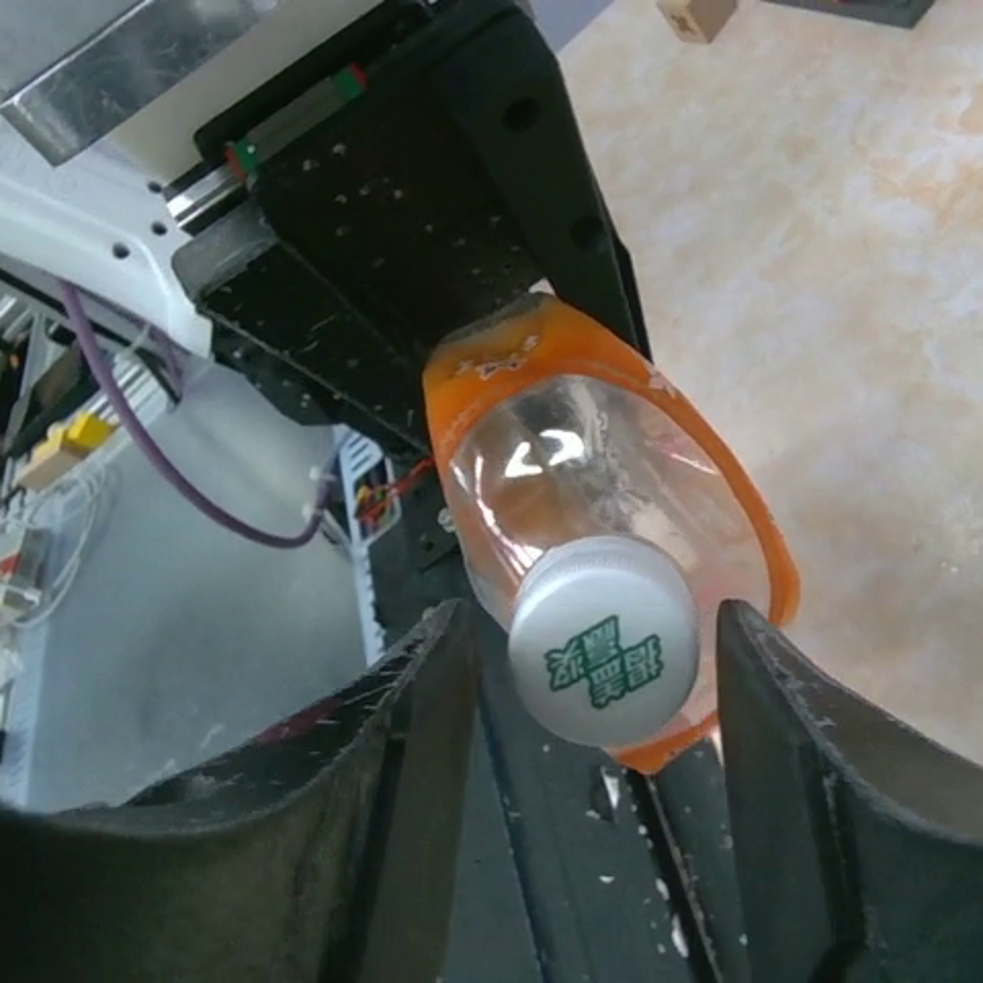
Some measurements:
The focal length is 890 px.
Along the viewing direction, how far away is the label at column 617, row 666, in cm? Answer: 13.4
Check the distance from my fingertips to the orange bottle at column 551, row 510. (Unit: cm) Answer: 2.5
What distance is the white cap at column 605, row 613 from the robot's fingertips, in cm? Answer: 1.7
How far should you strafe to line up with the label at column 617, row 666, in cm? Count right as positive. Answer: +0.3
